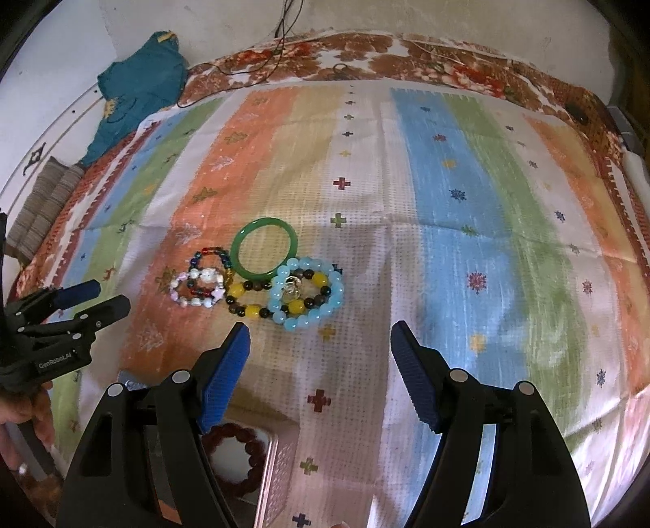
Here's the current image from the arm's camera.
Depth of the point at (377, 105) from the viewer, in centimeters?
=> 38.2 cm.
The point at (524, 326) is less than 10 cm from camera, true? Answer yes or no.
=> No.
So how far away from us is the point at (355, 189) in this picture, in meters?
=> 0.276 m.
